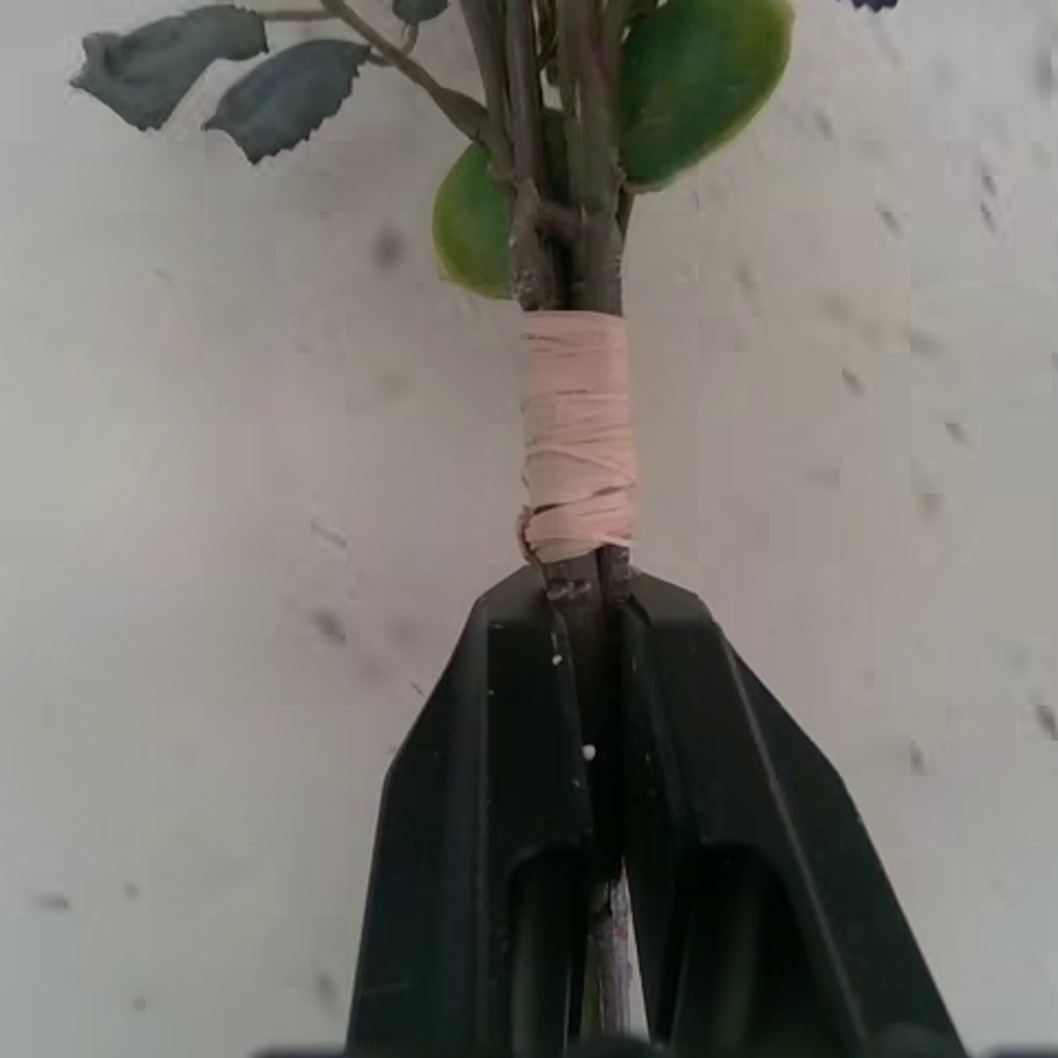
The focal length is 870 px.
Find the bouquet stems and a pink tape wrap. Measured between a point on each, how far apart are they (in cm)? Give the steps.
Bouquet stems: at (558, 201), depth ≈ 9.4 cm
Pink tape wrap: at (576, 430), depth ≈ 9.3 cm
Difference across the image ≈ 2.5 cm
Depth difference = 9.4 − 9.3 = 0.1 cm
Total distance = √(difference across the image² + depth difference²) = √(2.5² + 0.1²) = 2.5 cm
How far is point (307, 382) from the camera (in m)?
0.144
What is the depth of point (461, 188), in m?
0.110
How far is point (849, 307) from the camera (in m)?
0.152
